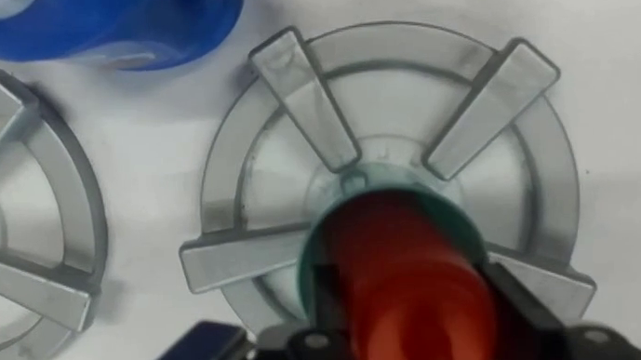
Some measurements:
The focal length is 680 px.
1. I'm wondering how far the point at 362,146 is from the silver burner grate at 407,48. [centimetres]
3.6 cm.
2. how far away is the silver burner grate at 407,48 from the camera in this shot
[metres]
0.236 m.
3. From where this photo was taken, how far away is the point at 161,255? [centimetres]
25.8 cm.
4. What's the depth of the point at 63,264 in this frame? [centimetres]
25.0 cm.
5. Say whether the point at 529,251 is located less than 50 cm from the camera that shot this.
Yep.
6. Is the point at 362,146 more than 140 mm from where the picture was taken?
Yep.
